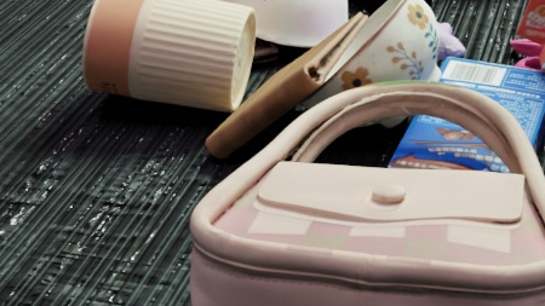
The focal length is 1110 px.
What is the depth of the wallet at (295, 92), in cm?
77.4
